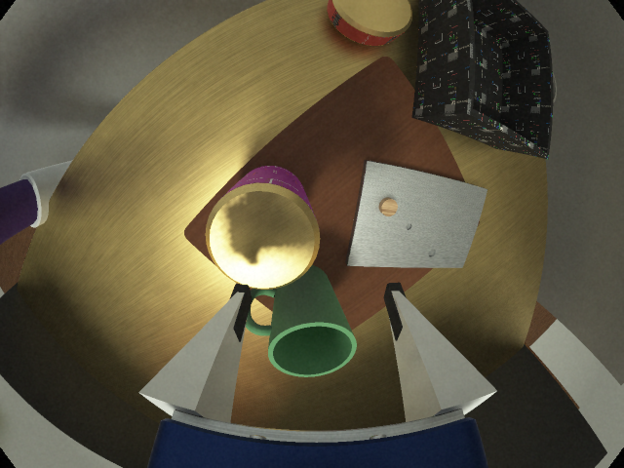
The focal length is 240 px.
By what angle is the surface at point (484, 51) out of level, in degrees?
0 deg
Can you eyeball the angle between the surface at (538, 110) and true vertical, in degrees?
0 deg
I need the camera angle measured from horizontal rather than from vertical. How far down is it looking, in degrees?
67 deg
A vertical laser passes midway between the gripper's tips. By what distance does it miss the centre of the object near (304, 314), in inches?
3.7 inches
